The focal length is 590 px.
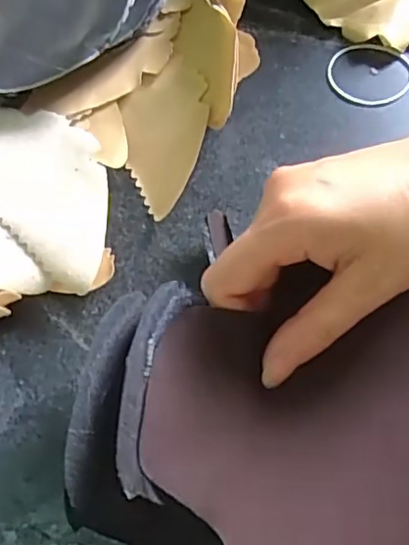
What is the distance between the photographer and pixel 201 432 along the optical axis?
0.795 feet

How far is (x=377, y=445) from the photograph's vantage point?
257 mm

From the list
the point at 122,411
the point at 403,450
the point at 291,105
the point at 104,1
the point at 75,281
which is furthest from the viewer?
the point at 291,105

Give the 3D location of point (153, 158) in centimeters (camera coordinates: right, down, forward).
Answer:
(-3.0, -6.7, 33.6)

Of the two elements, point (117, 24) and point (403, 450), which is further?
point (117, 24)

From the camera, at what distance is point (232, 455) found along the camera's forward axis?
24.5 cm

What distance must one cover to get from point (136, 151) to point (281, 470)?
0.612ft

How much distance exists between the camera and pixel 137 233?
32.5cm

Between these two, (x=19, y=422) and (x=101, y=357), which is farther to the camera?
(x=19, y=422)

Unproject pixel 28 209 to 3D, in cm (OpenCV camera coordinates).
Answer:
(-9.4, -3.4, 30.7)

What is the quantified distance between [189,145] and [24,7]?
0.133m

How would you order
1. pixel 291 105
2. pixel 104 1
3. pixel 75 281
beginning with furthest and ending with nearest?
pixel 291 105, pixel 104 1, pixel 75 281

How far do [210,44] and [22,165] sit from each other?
13.4cm

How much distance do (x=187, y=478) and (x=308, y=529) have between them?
51mm

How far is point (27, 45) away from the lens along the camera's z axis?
32.3 centimetres

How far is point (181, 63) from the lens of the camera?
1.148 ft

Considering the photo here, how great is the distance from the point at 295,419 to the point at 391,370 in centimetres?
4.8

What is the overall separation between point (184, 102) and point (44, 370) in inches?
6.78

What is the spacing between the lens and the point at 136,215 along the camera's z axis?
0.330 metres

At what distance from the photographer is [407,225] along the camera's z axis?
0.774 ft

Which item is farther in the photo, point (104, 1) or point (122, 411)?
point (104, 1)

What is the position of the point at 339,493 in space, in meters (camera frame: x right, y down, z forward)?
(0.052, 0.085, 0.249)

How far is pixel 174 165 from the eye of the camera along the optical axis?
334 millimetres
